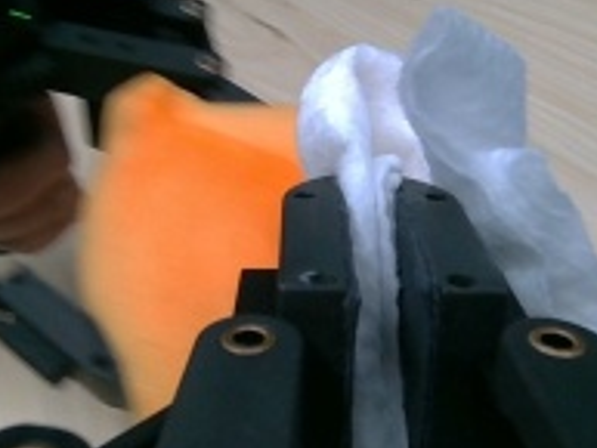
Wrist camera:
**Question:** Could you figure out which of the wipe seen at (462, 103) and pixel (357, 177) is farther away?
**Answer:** wipe seen at (462, 103)

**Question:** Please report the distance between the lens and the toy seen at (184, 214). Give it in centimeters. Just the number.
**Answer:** 12.4

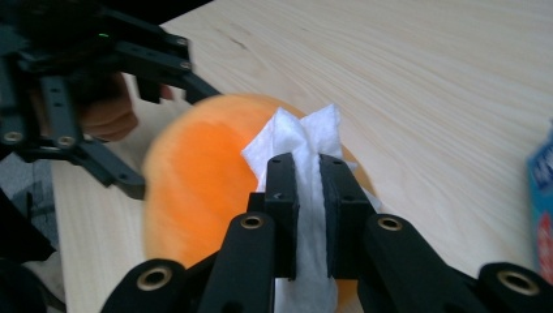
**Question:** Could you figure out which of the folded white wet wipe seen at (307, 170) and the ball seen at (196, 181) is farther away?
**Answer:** ball

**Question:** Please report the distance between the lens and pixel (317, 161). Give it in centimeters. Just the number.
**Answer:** 9.8

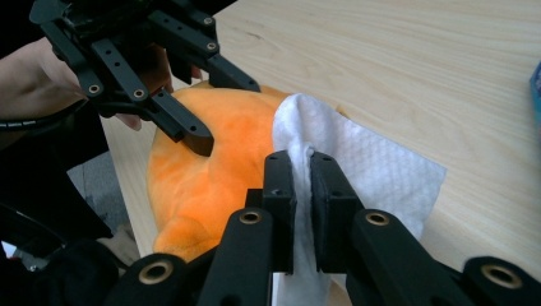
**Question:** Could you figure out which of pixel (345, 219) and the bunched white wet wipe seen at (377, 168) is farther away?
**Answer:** bunched white wet wipe seen at (377, 168)

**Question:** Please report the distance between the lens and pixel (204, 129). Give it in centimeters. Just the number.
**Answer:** 13.8

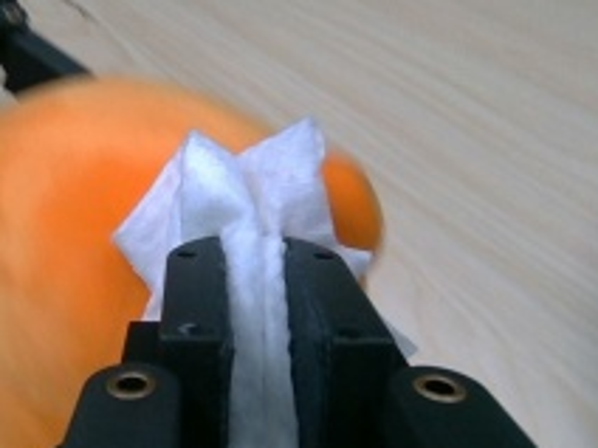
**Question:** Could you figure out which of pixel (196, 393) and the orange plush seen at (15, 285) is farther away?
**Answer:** orange plush seen at (15, 285)

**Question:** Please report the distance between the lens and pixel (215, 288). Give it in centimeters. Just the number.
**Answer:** 8.3

